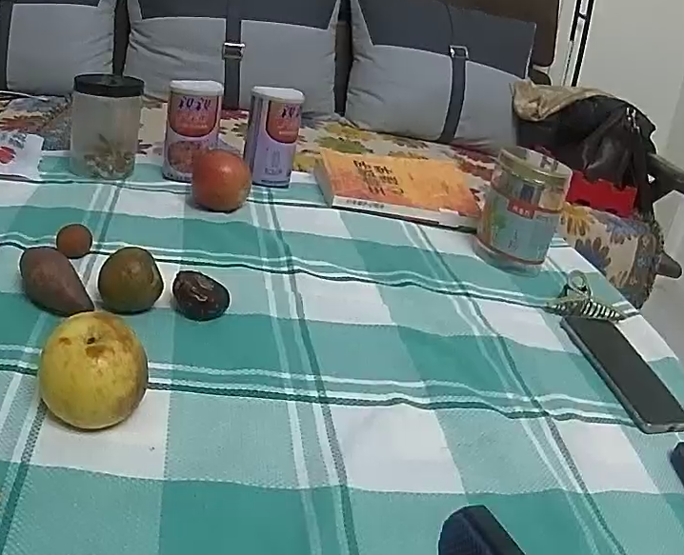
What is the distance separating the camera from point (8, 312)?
0.38 metres

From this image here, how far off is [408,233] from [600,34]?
191.6cm

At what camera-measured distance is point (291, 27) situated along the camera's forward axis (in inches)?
55.90

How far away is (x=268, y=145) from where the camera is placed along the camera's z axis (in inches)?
27.37

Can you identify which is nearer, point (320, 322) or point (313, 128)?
point (320, 322)

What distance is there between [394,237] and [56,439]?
0.46 m

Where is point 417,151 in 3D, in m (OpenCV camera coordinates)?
(0.196, -0.309, 1.430)

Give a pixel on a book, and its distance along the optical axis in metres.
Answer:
[397,188], 0.750 metres

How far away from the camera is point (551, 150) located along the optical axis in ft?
4.92

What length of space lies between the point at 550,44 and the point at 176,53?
1.17 metres

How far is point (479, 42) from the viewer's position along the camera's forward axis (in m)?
1.55

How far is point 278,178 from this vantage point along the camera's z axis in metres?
0.72

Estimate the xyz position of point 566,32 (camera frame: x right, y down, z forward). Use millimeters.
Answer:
(852, -875, 1888)

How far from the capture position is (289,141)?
2.307 feet

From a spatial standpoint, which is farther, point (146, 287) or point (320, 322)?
point (320, 322)

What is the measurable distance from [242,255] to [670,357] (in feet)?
1.51

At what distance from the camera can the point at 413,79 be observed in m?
1.50
